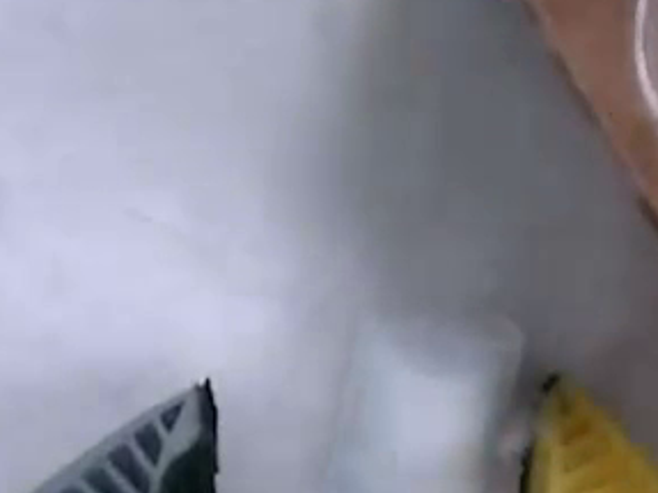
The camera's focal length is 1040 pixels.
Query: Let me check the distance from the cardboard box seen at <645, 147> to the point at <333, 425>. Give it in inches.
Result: 2.0 in.
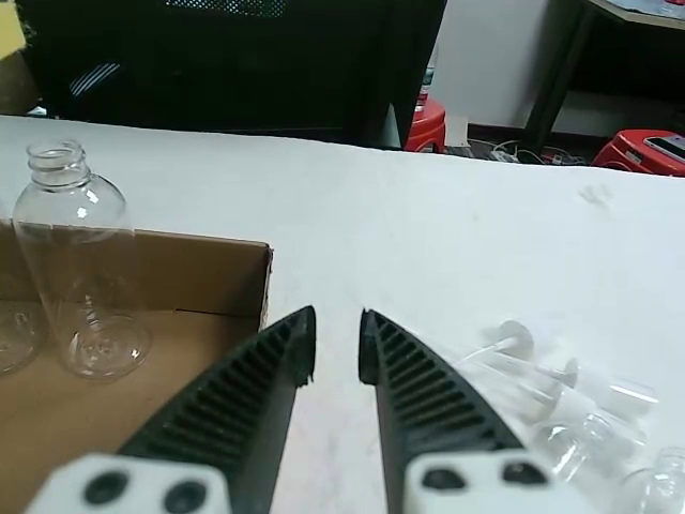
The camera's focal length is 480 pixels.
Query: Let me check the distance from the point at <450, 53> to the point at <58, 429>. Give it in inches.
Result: 66.9 in.
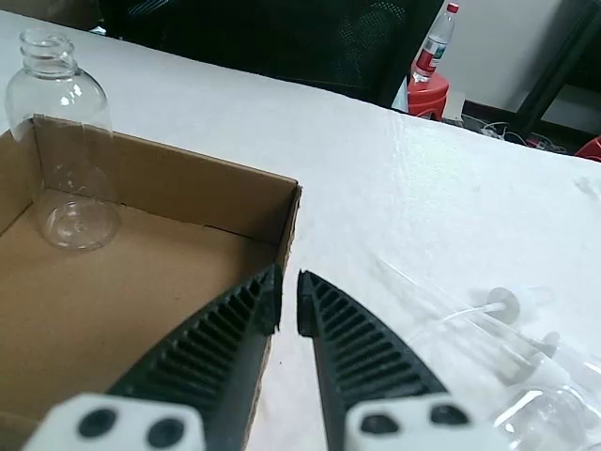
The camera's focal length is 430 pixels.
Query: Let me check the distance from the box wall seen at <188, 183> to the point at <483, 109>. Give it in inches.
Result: 63.8 in.
